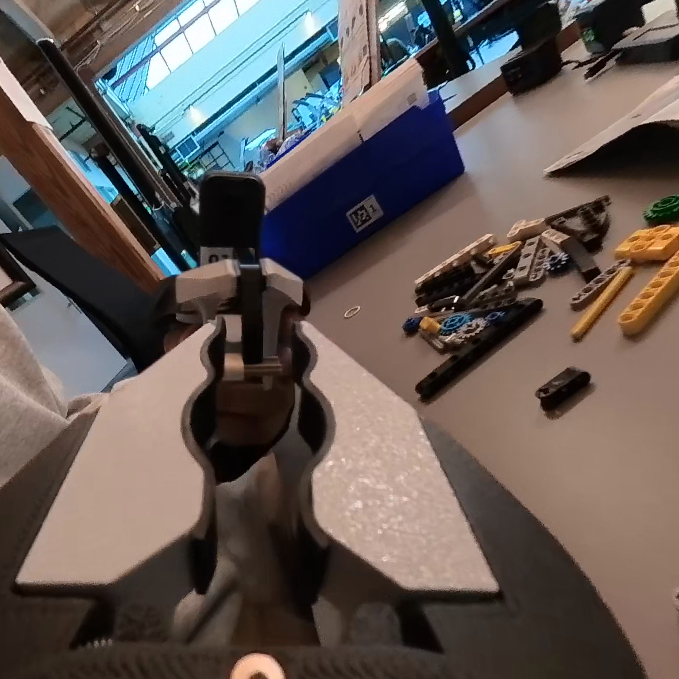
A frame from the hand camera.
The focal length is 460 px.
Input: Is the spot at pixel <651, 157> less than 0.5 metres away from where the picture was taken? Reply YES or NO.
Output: YES.
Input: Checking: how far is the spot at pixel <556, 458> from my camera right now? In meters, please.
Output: 0.201
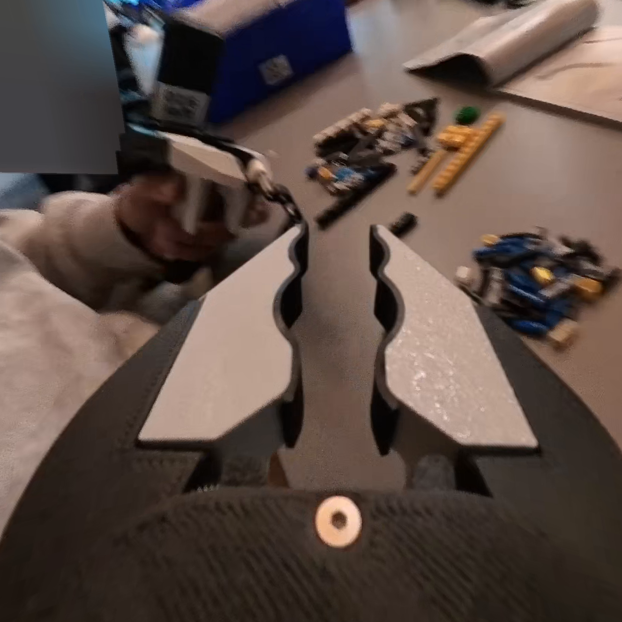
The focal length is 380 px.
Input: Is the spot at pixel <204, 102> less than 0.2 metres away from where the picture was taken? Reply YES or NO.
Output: NO.
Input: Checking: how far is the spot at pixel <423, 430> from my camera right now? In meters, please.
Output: 0.070
